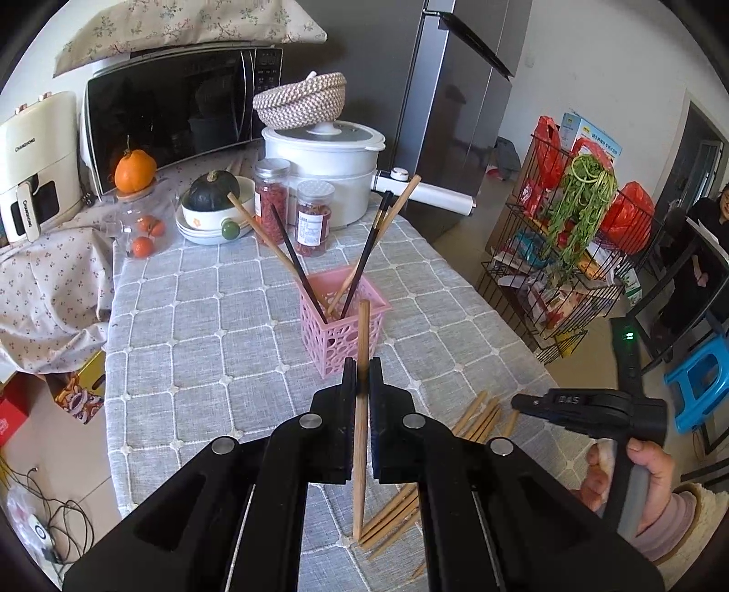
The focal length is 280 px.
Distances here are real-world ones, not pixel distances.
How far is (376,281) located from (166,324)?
0.34 m

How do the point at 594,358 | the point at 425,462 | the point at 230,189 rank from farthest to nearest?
the point at 594,358 > the point at 230,189 > the point at 425,462

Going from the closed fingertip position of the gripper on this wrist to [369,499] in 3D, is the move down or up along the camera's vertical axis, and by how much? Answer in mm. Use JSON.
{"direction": "down", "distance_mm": 166}

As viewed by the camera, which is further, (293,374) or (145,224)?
(145,224)

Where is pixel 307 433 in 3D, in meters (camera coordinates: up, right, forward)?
(-0.039, -0.016, 0.072)

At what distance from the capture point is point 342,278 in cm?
31.5

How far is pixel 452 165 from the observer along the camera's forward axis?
82.4 cm

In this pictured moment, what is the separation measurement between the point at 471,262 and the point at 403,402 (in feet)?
3.72

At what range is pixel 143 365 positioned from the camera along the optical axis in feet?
0.90

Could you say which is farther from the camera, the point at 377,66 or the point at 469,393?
the point at 377,66

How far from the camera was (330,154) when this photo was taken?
0.41 m

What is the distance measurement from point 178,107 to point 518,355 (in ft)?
2.51

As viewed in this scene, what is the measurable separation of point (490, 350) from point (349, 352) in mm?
219

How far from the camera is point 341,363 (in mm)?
319

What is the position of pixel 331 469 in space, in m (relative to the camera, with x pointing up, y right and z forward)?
(-0.047, -0.009, 0.066)

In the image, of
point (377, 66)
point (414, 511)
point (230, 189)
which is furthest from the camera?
point (377, 66)

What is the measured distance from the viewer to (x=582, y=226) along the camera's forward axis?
0.36m

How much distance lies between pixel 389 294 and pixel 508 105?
9.119 feet

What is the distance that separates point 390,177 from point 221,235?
1.092 ft

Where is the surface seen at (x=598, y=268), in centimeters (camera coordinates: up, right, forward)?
(5.9, 48.5, 42.7)

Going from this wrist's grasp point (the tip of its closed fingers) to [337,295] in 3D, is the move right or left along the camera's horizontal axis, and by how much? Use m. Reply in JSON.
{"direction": "left", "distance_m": 0.029}

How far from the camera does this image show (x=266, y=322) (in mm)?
365

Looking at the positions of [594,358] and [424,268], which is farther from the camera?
[594,358]

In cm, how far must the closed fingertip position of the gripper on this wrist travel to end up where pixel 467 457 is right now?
7.1

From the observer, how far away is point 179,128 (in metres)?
0.40

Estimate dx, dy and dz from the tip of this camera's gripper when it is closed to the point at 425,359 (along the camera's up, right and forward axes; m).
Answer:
(-0.048, 0.082, 0.231)

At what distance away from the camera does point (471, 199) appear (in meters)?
0.51
